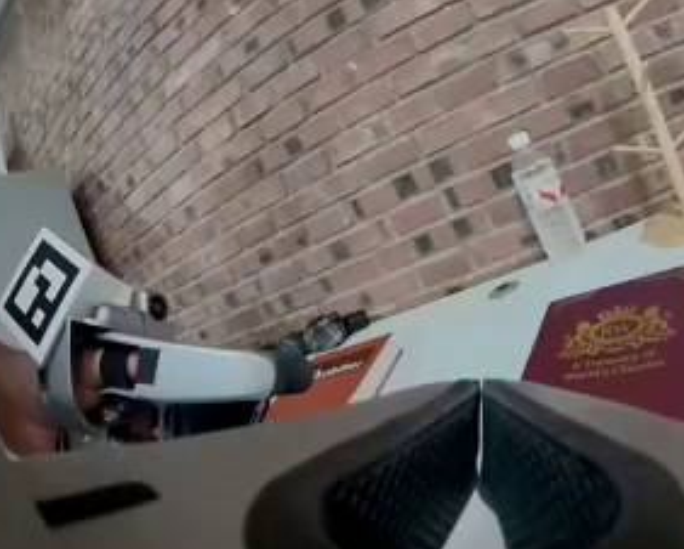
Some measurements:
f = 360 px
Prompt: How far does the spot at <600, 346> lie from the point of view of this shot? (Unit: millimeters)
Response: ~244 mm

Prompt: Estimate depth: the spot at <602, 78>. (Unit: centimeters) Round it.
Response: ~44 cm

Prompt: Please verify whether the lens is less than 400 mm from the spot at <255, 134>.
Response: No

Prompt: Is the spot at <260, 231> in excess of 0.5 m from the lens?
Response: Yes

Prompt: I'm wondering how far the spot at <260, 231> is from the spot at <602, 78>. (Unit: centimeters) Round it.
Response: ~77 cm

